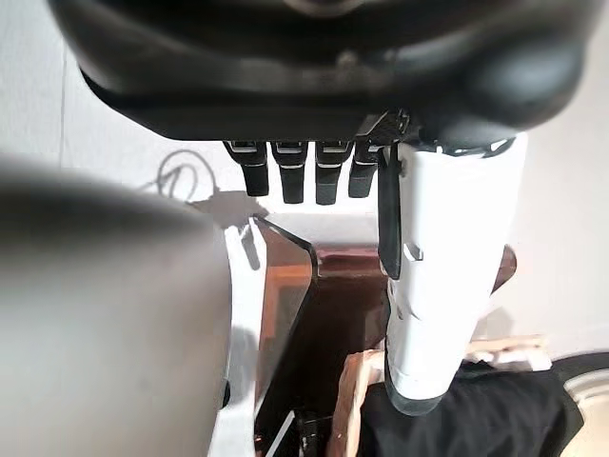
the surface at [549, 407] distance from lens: 11.0 inches
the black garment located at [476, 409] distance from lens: 10.1 inches
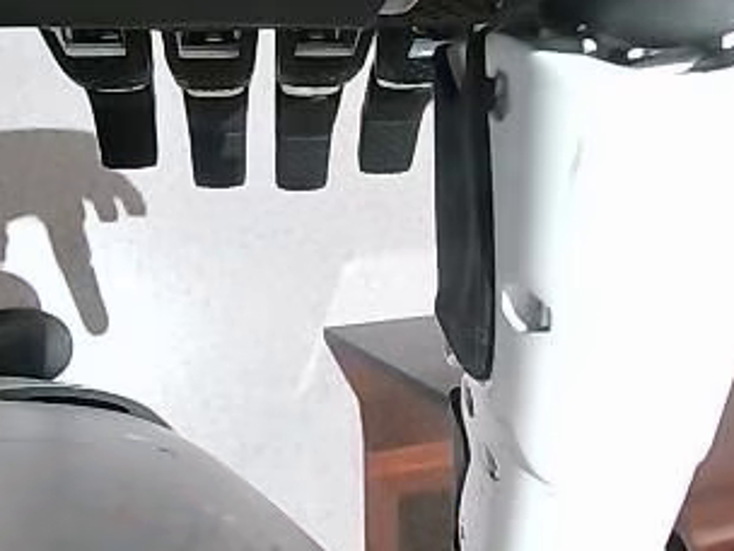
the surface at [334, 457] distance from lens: 32.0 inches
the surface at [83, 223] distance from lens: 26.8 inches
